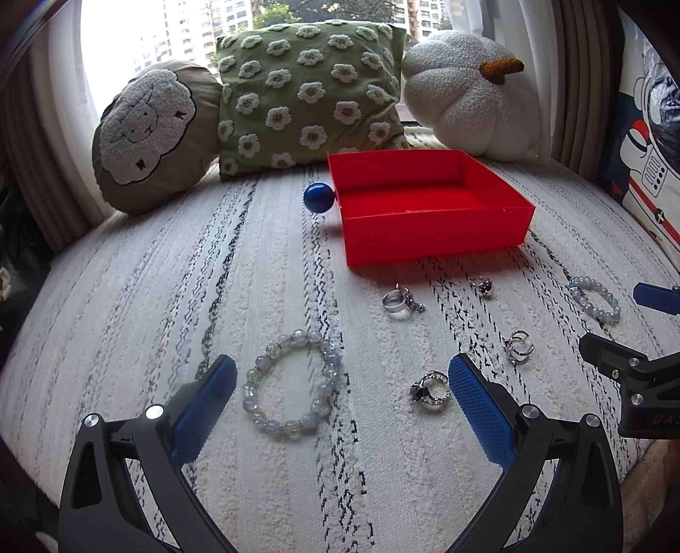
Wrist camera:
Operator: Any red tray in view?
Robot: Yes.
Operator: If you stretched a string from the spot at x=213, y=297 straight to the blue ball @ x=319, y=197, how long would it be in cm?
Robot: 14.6
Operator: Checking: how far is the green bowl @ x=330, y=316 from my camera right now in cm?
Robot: No green bowl in this image.
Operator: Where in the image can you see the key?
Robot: Not in view.
